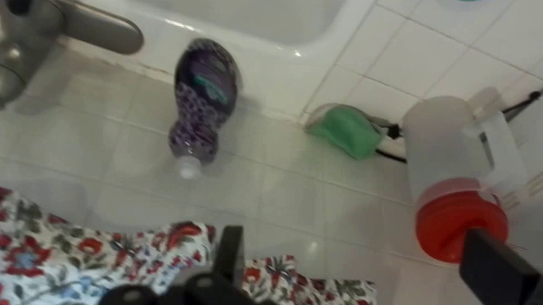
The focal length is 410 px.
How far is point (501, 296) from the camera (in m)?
0.13
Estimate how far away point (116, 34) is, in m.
0.59
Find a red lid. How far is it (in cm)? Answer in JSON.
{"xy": [452, 218], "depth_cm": 55.7}
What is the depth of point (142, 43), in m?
0.61
